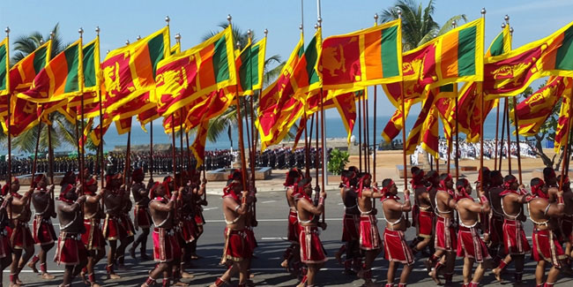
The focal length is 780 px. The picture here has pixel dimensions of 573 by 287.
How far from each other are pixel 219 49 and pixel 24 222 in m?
4.16

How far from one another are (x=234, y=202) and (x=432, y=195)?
11.6ft

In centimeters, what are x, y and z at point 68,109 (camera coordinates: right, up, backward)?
(-424, 67, -1516)

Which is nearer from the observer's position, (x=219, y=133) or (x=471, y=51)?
(x=471, y=51)

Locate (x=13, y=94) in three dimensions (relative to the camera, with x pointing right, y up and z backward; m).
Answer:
(-4.80, 0.85, -13.74)

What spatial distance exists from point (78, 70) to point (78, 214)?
9.06 feet

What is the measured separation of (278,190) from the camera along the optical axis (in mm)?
27297

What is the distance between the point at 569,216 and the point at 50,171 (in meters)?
8.25

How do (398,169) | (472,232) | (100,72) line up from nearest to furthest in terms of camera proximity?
1. (472,232)
2. (100,72)
3. (398,169)

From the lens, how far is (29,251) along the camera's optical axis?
12.4 meters

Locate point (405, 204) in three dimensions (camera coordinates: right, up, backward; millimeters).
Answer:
(1630, -836, -10727)

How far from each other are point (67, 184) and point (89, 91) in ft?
7.61

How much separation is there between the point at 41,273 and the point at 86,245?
1.40 m

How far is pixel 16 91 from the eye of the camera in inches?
534

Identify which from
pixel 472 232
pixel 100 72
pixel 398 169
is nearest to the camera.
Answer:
pixel 472 232

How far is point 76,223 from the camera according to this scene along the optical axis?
11.6 metres

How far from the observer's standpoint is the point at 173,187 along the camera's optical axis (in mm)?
13234

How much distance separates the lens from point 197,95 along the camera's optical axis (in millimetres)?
12398

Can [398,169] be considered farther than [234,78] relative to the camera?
Yes

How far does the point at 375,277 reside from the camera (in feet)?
40.8

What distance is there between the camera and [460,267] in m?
13.0

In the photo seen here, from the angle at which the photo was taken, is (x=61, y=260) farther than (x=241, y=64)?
No

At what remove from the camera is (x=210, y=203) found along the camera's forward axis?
23.9m
